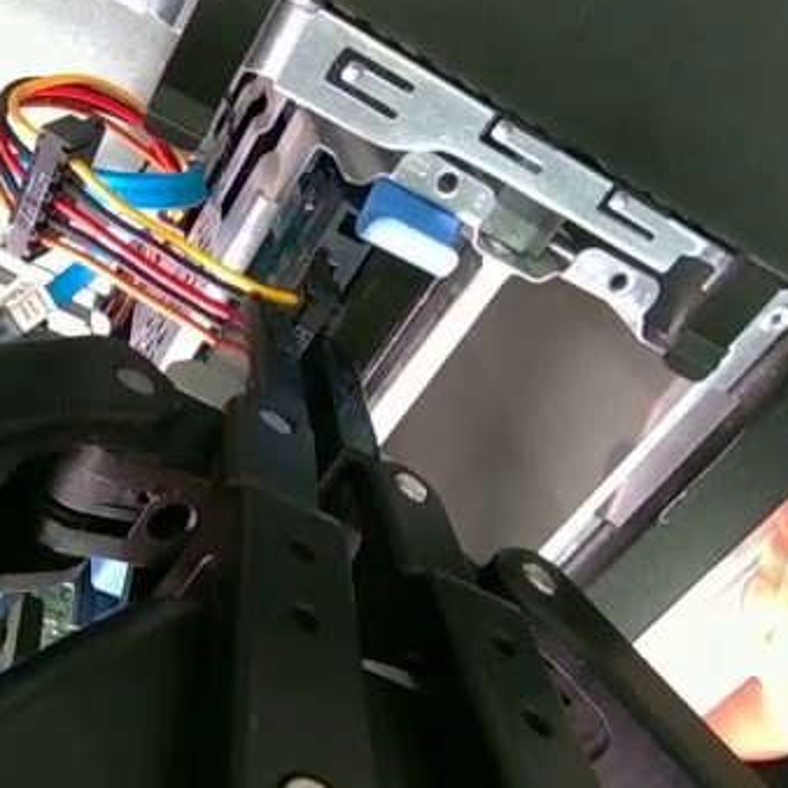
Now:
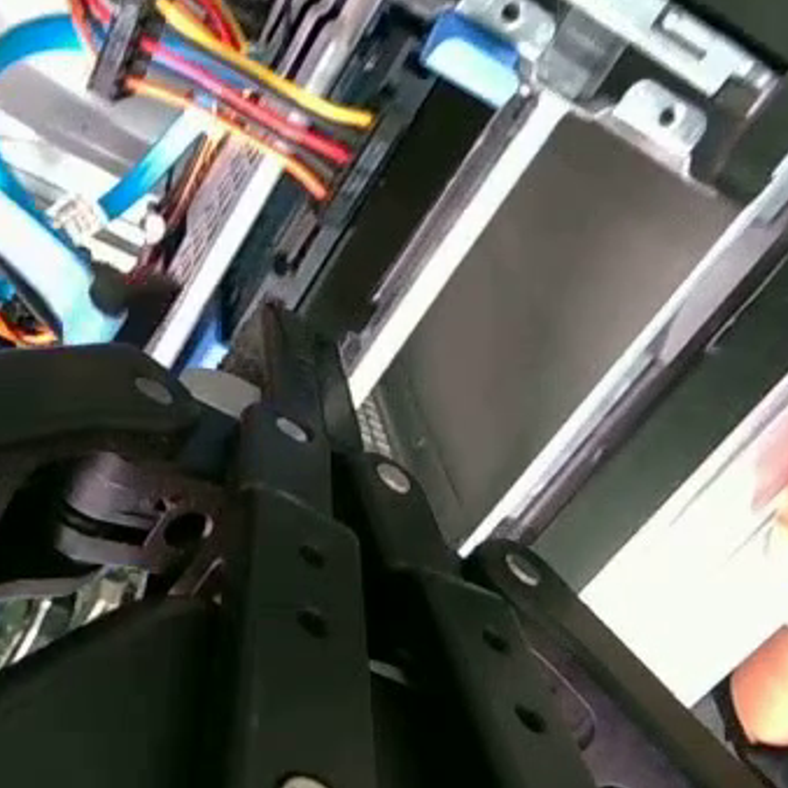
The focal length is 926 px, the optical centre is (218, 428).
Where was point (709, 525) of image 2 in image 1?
hidden
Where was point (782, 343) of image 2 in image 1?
[738, 514]
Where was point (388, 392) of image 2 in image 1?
hidden
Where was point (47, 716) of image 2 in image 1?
on the gripper
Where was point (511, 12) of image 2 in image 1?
[449, 181]
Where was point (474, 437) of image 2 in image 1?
hidden
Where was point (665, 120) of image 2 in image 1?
[616, 284]
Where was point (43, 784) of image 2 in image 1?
on the gripper
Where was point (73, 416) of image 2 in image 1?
on the gripper
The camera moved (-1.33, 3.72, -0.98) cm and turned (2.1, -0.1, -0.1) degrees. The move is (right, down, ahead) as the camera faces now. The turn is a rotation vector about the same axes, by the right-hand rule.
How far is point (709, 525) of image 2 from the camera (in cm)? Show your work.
In image 1: hidden, so can't triangulate
Depth ≈ 42.1 cm
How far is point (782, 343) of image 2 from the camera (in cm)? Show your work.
In image 1: (738, 514)
Lens distortion: small
With the camera's turn undone = (738, 514) rotated by (-2.1, 0.1, 0.1) degrees = (742, 549)
Parallax in y = 549 − 343 = 206 px
Pixels from centre = 549 − 428 = 121 px
Depth = (focal length × move down − pixels from centre × move ahead) / parallax = (926 × 3.72 − 121 × (-0.98)) / 206 = (3444.72 − (-118.58)) / 206 = 3563.3 / 206 = 17.3 cm
